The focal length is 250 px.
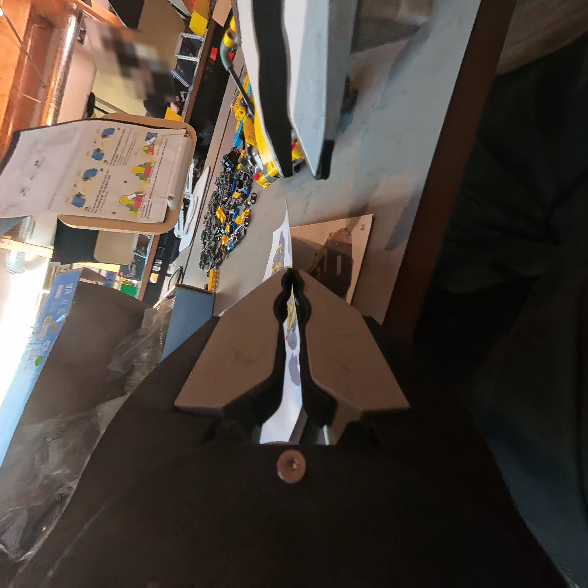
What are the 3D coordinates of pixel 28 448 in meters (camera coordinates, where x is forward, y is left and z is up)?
(0.266, 0.287, -0.167)

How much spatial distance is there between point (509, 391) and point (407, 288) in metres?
0.12

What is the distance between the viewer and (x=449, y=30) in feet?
0.46

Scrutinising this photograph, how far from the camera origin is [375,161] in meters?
0.16

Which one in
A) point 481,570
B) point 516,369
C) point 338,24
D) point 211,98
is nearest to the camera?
point 481,570

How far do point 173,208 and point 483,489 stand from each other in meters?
0.61

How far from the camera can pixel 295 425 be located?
14.3cm

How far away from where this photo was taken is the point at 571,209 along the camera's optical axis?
0.17m

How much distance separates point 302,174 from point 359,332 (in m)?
0.20

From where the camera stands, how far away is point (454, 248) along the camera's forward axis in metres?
0.29

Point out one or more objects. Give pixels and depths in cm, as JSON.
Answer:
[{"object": "board", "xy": [95, 171], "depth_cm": 54.8}, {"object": "open instruction booklet", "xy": [334, 254], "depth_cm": 17.4}]

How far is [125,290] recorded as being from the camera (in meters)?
1.79

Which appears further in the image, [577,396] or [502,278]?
[502,278]

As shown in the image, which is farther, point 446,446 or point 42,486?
point 42,486

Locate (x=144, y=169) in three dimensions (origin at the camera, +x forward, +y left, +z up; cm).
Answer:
(56.6, 34.4, 28.6)

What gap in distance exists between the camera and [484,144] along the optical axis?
10.11 inches

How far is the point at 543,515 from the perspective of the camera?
0.15 meters

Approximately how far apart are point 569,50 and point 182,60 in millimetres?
2227
